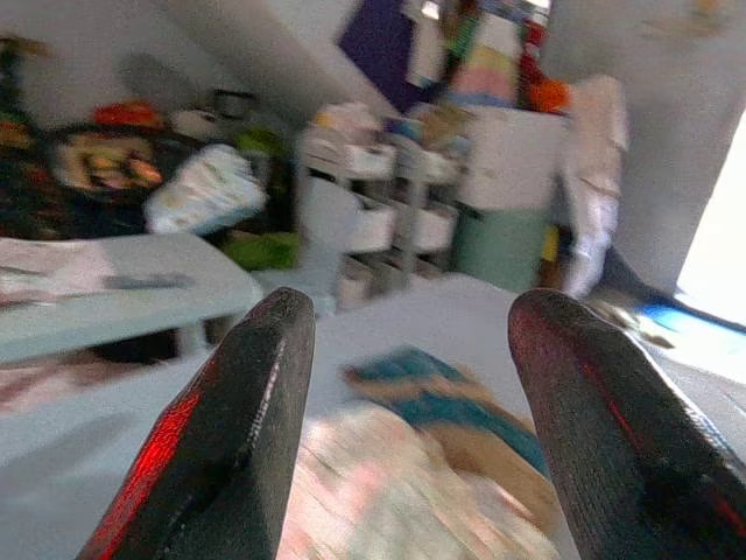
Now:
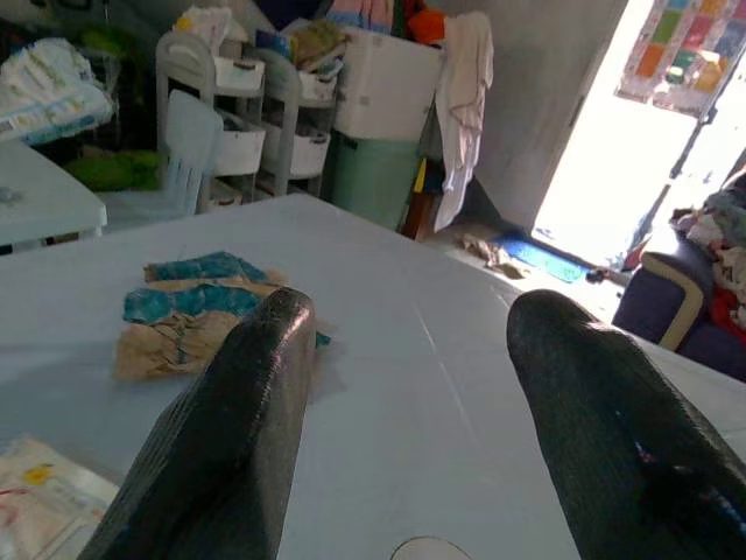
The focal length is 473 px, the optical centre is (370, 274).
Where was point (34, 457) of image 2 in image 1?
out of view
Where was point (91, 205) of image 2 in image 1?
[246, 286]
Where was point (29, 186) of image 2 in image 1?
[199, 271]
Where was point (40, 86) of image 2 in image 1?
[208, 186]
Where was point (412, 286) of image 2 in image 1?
hidden
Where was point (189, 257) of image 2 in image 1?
[367, 346]
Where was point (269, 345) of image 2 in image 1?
on the gripper
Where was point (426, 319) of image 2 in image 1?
hidden
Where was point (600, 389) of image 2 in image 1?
on the gripper
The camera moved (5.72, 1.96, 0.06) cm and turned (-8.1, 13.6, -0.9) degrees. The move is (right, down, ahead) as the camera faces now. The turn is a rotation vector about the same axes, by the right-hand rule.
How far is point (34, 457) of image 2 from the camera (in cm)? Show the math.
Match in image 1: out of view, so can't triangulate
Depth ≈ 22.6 cm
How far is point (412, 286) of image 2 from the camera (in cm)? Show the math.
Match in image 1: hidden, so can't triangulate
Depth ≈ 48.8 cm
